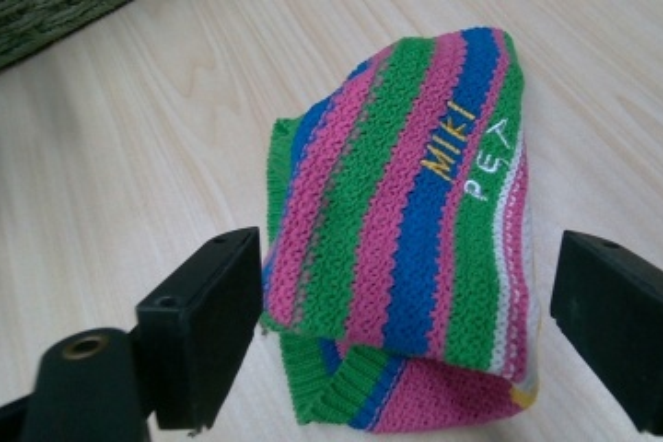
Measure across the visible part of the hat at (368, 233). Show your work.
Real size ~ 9.4 cm
Opposite edges: (271, 240), (527, 224)
Size in pixels = sqrt((527 - 271)**2 + (240 - 224)**2) = 256 px
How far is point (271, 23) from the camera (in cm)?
25.0
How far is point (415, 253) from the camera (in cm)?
13.5
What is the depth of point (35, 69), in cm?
27.5
